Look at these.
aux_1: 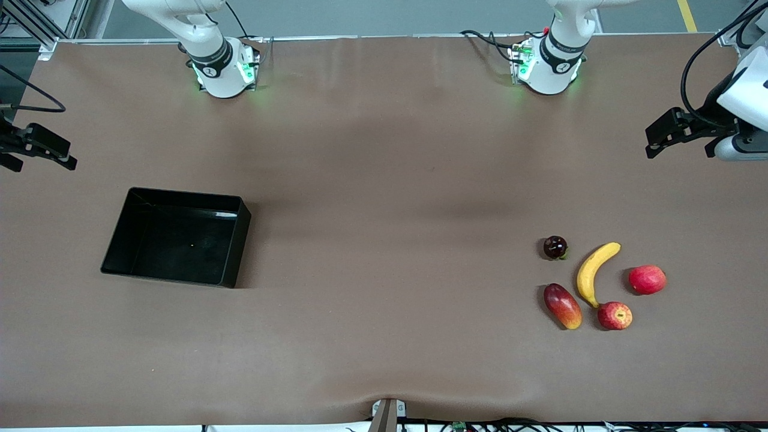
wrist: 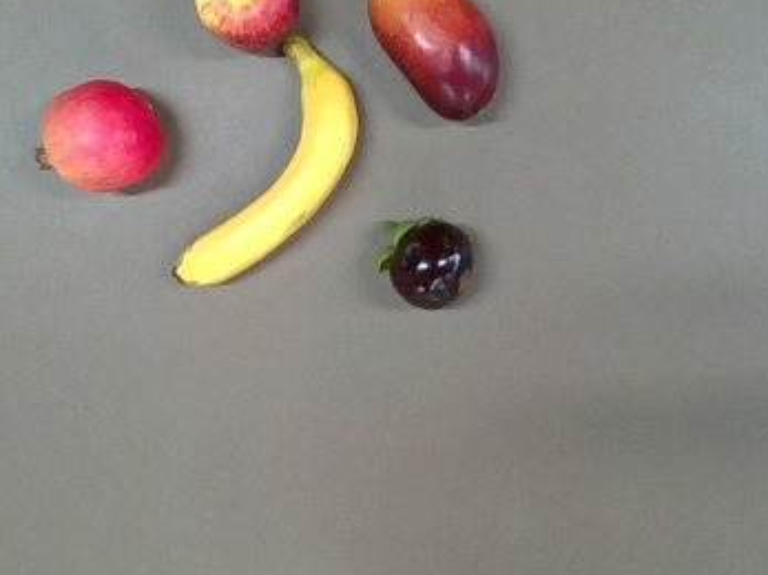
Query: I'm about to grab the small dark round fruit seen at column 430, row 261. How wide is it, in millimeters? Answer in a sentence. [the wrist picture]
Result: I'd say 57 mm.
